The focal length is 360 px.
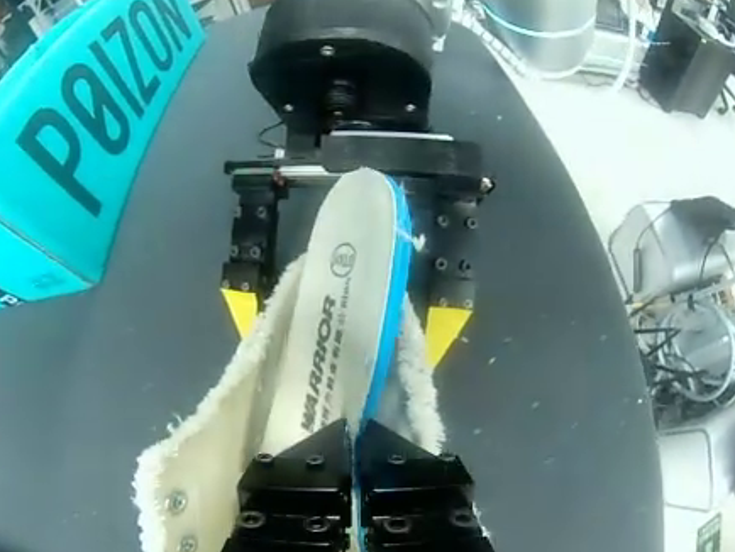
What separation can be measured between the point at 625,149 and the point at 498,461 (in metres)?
1.537

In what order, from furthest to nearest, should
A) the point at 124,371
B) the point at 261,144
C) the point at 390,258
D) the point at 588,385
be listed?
the point at 261,144 → the point at 124,371 → the point at 588,385 → the point at 390,258

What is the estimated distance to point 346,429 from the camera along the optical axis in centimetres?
10.0

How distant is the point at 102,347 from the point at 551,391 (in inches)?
11.73

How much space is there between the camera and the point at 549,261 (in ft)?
0.654

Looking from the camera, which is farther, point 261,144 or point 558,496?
point 261,144

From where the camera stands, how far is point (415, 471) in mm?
79

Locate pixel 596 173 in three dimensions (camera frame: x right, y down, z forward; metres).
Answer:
(0.846, -0.386, 1.085)

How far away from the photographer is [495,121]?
0.254 meters

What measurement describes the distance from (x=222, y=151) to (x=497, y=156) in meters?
0.219

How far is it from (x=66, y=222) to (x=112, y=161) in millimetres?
77

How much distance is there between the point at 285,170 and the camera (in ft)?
0.557

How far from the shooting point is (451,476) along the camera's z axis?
76 mm

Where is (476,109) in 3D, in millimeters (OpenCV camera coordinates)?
(90, -137, 262)

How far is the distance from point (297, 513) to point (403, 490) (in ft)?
0.085

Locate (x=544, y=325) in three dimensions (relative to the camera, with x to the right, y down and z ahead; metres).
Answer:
(0.100, 0.027, 0.183)

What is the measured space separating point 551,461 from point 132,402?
0.836 ft

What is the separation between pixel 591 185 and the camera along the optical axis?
1062 millimetres

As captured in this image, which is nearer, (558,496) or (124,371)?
(558,496)

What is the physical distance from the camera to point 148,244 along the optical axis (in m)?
0.241

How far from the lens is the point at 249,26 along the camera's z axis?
396mm

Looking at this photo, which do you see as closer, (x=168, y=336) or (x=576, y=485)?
(x=576, y=485)

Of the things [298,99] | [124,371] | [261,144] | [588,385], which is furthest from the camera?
[261,144]
